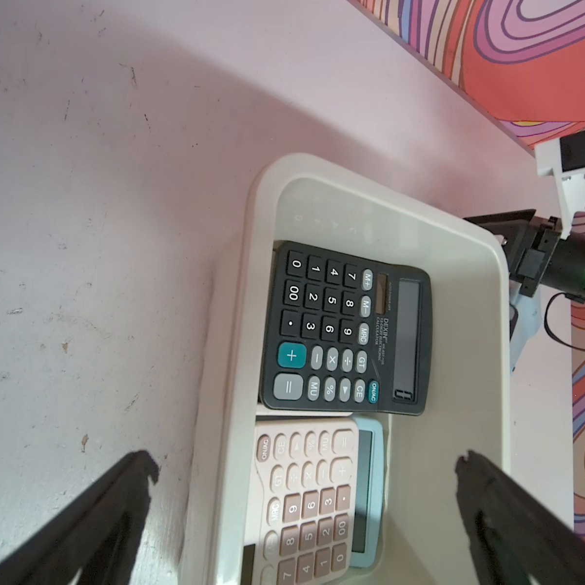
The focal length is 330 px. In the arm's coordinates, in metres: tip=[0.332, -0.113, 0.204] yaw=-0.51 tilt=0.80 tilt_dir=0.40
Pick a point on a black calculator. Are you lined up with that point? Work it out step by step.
Black calculator: pixel (342, 324)
Going straight down, the gripper lands at: (241, 433)
Offset right in the picture ≈ 0.115 m
Offset up in the picture ≈ 0.044 m
Picture right, in the arm's axes = (cos(yaw), sin(yaw)) = (cos(-0.51), sin(-0.51)) = (0.873, -0.488)
Picture up, in the arm's axes = (-sin(yaw), cos(yaw)) = (0.488, 0.873)
Move = offset right × picture right + offset up × picture up = 0.115 × (0.873, -0.488) + 0.044 × (0.488, 0.873) = (0.122, -0.018) m
Target = tip + move = (0.332, -0.113) + (0.122, -0.018) = (0.454, -0.131) m
Length of the move = √(0.122² + (-0.018)²) = 0.123 m
Lined up (within 0.02 m)? 0.123 ≥ 0.02, so no
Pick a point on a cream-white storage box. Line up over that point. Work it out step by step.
Cream-white storage box: pixel (231, 384)
Going straight down, the gripper lands at: (241, 433)
Offset right in the picture ≈ -0.004 m
Offset up in the picture ≈ 0.017 m
Picture right, in the arm's axes = (cos(yaw), sin(yaw)) = (cos(-0.51), sin(-0.51)) = (0.873, -0.488)
Picture up, in the arm's axes = (-sin(yaw), cos(yaw)) = (0.488, 0.873)
Move = offset right × picture right + offset up × picture up = -0.004 × (0.873, -0.488) + 0.017 × (0.488, 0.873) = (0.005, 0.017) m
Target = tip + move = (0.332, -0.113) + (0.005, 0.017) = (0.337, -0.096) m
Length of the move = √(0.005² + 0.017²) = 0.018 m
Lined up before the move (within 0.02 m)? 0.018 < 0.02, so yes
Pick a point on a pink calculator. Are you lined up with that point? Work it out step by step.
Pink calculator: pixel (307, 502)
Going straight down, the gripper lands at: (241, 433)
Offset right in the picture ≈ 0.098 m
Offset up in the picture ≈ -0.086 m
Picture right, in the arm's axes = (cos(yaw), sin(yaw)) = (cos(-0.51), sin(-0.51)) = (0.873, -0.488)
Picture up, in the arm's axes = (-sin(yaw), cos(yaw)) = (0.488, 0.873)
Move = offset right × picture right + offset up × picture up = 0.098 × (0.873, -0.488) + (-0.086) × (0.488, 0.873) = (0.044, -0.123) m
Target = tip + move = (0.332, -0.113) + (0.044, -0.123) = (0.376, -0.236) m
Length of the move = √(0.044² + (-0.123)²) = 0.131 m
Lined up (within 0.02 m)? 0.131 ≥ 0.02, so no
